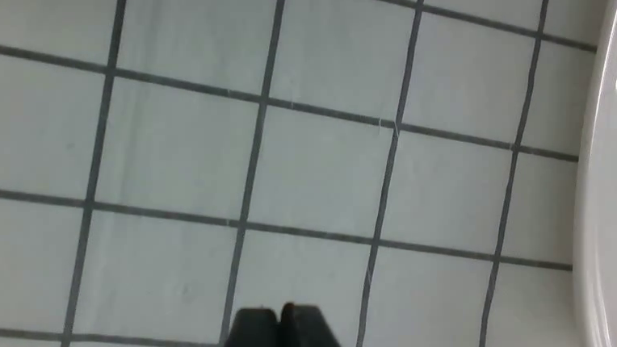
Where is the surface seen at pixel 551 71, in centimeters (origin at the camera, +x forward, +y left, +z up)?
(26.9, -8.6, 3.6)

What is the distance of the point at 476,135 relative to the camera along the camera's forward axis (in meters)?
0.260

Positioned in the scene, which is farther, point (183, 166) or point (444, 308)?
point (444, 308)

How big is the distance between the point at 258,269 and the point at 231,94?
2.23 inches

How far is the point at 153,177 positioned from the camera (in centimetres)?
21.8

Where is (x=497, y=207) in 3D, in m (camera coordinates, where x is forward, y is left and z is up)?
(0.266, -0.067, -0.012)

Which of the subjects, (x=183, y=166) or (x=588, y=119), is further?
(x=588, y=119)

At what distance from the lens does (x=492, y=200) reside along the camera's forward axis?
0.265 m

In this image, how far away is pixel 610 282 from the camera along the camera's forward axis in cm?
27.7

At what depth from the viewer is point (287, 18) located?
22.9 cm

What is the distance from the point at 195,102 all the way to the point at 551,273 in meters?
0.149

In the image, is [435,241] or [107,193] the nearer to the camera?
[107,193]

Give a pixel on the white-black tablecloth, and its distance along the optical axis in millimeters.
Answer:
(179, 137), 219 millimeters

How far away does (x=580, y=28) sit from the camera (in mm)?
272

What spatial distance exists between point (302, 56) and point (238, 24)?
0.076ft

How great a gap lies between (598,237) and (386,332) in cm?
8.4

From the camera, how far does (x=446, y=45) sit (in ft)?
0.826

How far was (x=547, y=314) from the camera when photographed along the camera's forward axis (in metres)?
0.280
